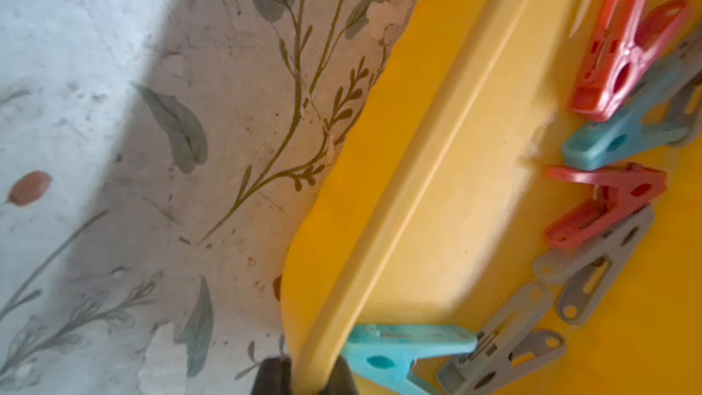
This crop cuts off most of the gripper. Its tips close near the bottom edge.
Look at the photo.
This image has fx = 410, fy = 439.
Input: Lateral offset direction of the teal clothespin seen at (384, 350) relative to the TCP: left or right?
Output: From what I can see, right.
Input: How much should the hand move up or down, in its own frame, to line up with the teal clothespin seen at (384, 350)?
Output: Move the gripper 0.035 m down.
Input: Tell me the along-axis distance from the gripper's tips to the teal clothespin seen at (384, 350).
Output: 0.035 m.
